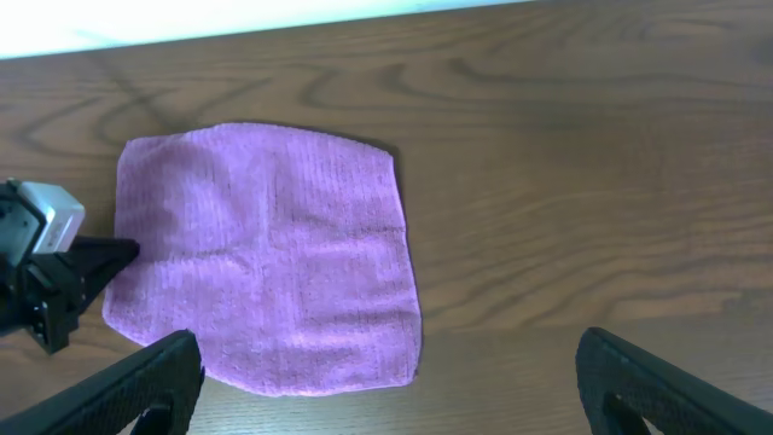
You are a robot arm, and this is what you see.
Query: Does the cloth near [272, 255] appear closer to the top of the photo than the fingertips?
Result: yes
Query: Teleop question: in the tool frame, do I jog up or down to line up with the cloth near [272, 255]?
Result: down
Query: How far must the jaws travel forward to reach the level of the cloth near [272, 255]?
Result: 26.6 centimetres
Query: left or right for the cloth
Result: left
